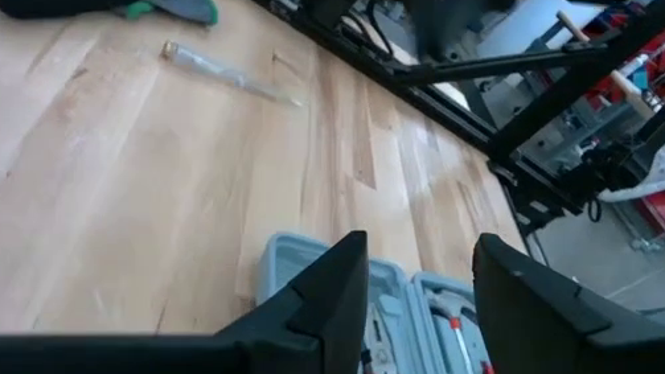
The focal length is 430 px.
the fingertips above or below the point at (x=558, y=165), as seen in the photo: below
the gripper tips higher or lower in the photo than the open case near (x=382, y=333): higher
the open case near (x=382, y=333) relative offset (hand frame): left by 1.2 cm / down by 14.6 cm / forward by 14.6 cm
